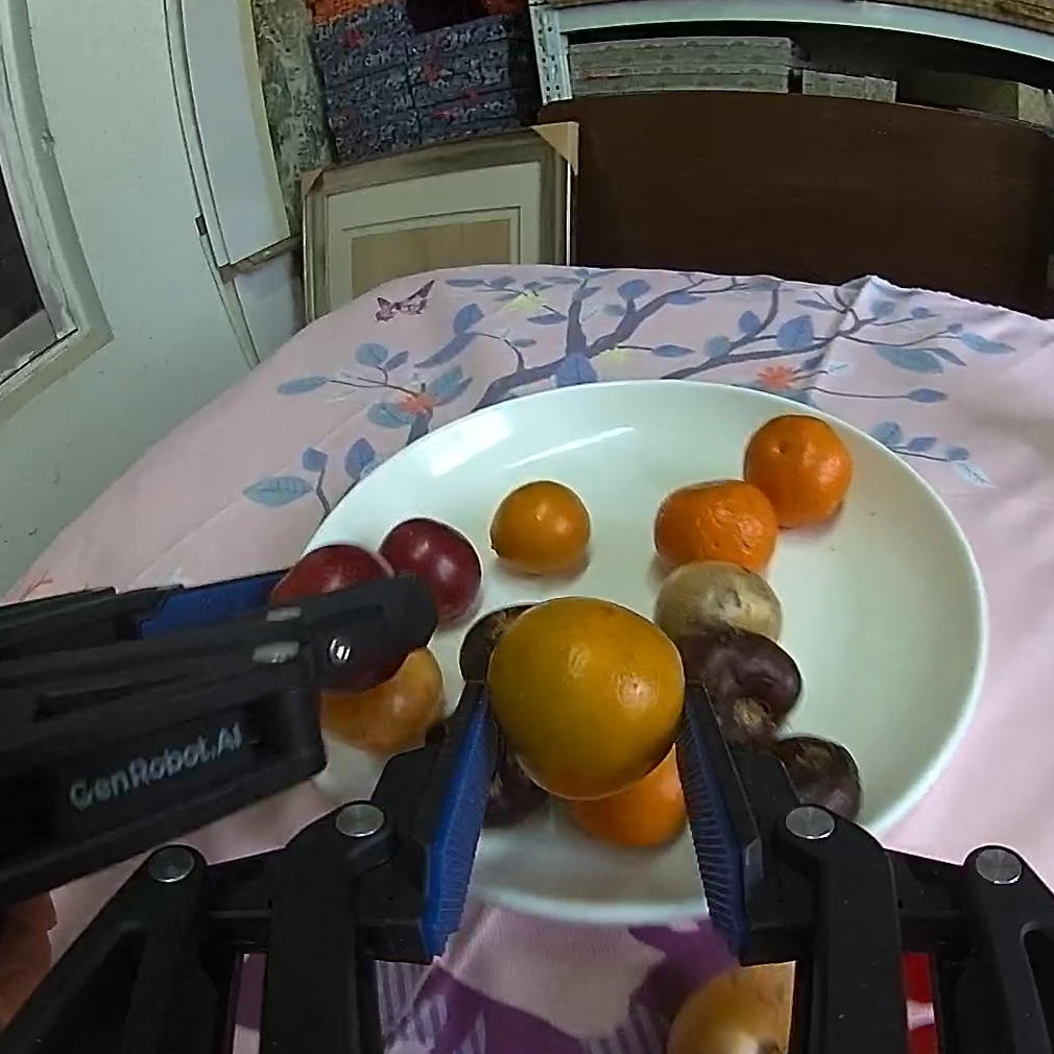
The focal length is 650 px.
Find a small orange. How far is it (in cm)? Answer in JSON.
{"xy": [794, 455], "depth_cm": 24.5}
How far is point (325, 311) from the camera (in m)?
1.28
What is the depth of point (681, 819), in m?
0.16
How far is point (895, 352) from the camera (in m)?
0.39
